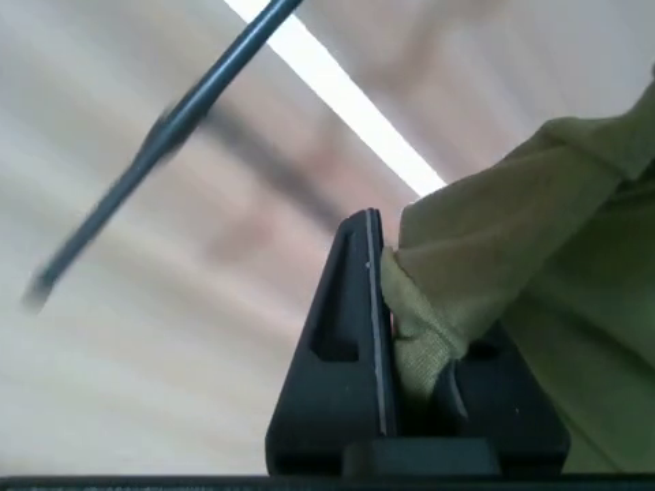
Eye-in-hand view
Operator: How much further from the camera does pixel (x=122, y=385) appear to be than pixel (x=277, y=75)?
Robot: about 33.5 centimeters
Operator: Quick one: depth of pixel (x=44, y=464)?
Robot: about 116.5 centimeters
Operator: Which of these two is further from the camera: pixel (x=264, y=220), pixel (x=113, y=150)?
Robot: pixel (x=264, y=220)
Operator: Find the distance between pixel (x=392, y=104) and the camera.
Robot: about 74.8 centimeters
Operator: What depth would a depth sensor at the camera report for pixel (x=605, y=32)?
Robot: about 73.7 centimeters
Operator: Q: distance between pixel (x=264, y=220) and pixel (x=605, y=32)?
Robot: about 68.0 centimeters
